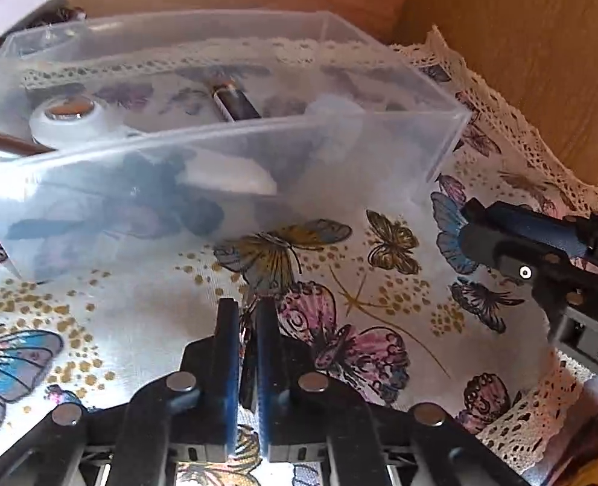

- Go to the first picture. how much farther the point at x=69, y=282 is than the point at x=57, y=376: 26 mm
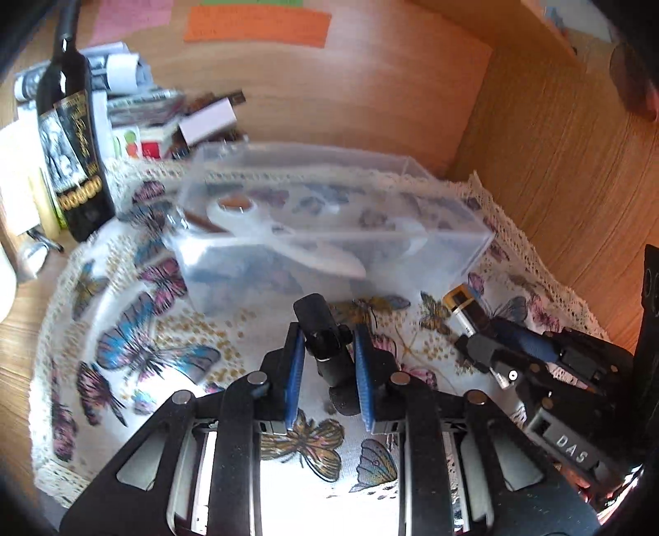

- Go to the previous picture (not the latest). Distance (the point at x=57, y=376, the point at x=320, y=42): 310 mm
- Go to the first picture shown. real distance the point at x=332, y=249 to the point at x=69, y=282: 135 mm
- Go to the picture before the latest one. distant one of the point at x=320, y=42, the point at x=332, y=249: the point at x=320, y=42
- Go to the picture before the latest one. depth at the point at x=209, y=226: 173 mm
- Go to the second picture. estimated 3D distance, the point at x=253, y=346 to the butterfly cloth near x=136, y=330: 91 mm
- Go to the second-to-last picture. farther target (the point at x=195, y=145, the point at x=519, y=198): the point at x=519, y=198
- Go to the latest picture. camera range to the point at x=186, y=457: 46 mm
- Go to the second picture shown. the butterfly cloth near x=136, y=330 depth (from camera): 139 mm
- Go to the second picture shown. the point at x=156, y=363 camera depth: 129 mm
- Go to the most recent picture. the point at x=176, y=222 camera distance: 115 mm
